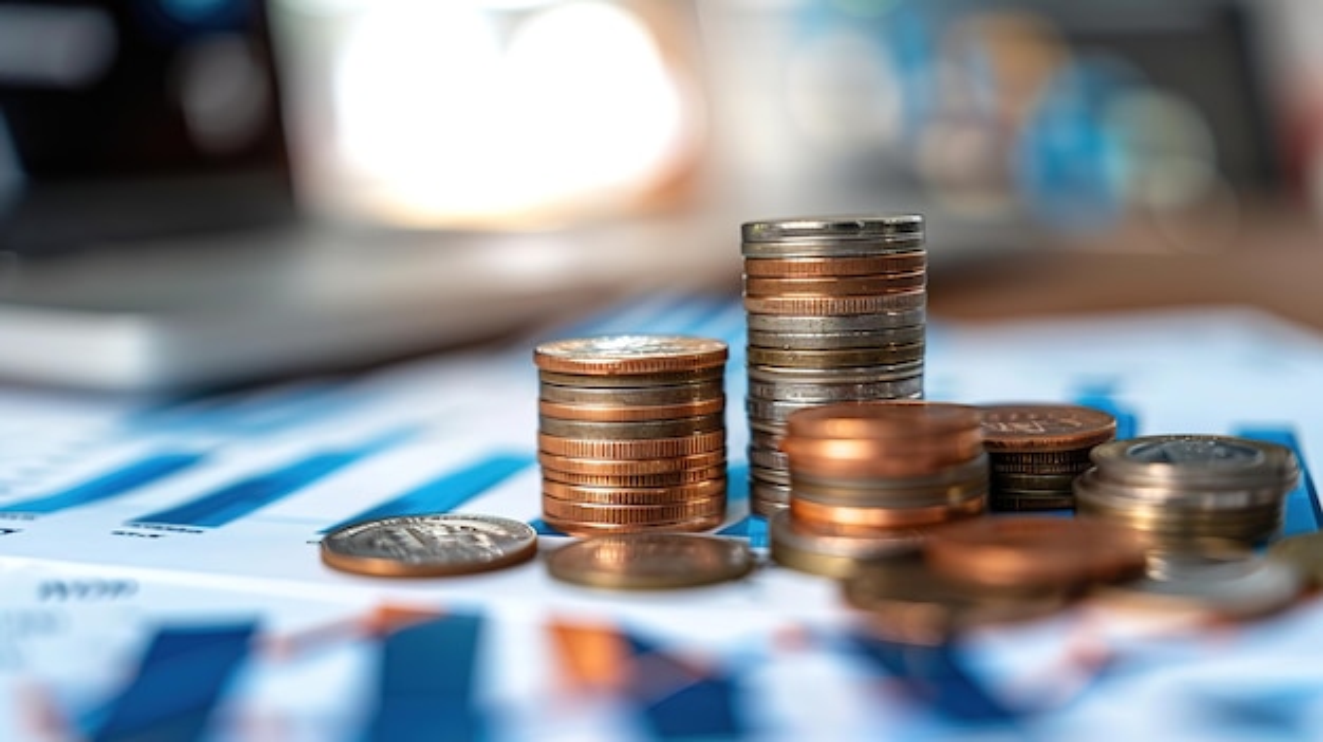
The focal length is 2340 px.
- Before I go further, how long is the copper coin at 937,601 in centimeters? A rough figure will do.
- around 2 centimetres
